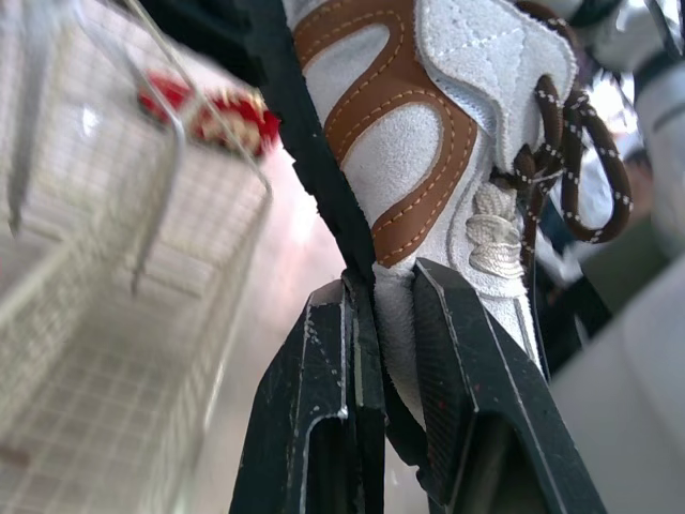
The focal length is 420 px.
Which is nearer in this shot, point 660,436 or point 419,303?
point 419,303

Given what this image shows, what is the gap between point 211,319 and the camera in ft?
1.03

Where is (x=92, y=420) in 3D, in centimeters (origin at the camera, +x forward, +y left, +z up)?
(22.0, 13.3, -8.6)

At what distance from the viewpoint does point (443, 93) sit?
0.10m

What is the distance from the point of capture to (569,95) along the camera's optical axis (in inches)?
4.30

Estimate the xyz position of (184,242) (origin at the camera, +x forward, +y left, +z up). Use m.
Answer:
(0.349, 0.133, 0.012)

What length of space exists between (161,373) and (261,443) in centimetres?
23.2

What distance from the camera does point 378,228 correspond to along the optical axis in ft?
0.32

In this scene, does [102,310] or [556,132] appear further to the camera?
[102,310]

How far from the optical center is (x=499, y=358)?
0.06 m

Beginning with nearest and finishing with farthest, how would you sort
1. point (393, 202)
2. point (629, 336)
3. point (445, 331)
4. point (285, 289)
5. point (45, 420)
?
1. point (445, 331)
2. point (393, 202)
3. point (45, 420)
4. point (629, 336)
5. point (285, 289)

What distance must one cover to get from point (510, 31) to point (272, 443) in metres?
0.10

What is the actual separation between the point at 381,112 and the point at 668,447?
0.828ft

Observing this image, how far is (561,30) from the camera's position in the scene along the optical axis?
10.2cm

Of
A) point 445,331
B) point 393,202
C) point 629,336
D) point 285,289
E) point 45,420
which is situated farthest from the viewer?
point 285,289

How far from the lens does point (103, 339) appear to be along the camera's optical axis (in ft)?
0.83

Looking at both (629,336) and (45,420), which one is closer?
(45,420)

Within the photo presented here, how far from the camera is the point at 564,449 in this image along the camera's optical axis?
5.7cm

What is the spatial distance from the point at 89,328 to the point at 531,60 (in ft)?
0.87

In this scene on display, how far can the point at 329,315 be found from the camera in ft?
0.24

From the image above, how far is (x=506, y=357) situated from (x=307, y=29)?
93 mm

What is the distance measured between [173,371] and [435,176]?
232 mm

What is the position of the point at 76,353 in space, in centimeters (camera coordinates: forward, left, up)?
(23.9, 15.4, -5.5)
